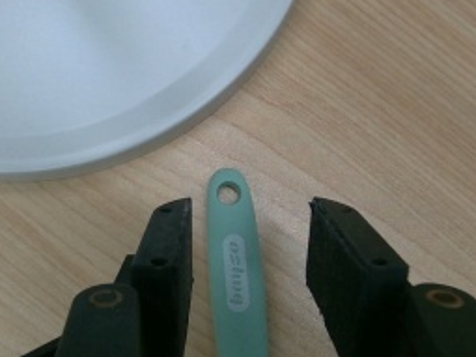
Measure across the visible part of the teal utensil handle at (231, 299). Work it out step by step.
True span ≈ 1.7 cm
Edge pixels: (211, 301), (263, 297)
Span in pixels = √((263 - 211)² + (301 - 297)²) = 52 px
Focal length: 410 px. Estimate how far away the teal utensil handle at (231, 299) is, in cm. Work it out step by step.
Distance from the camera = focal length · true span / span in pixels = 410 · 1.7 / 52 = 13.4 cm
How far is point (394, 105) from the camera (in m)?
0.145
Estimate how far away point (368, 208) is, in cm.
14.1
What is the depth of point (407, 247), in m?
0.140
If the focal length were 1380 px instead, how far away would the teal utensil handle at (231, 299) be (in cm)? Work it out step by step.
Distance from the camera = focal length · true span / span in pixels = 1380 · 1.7 / 52 = 45.1 cm
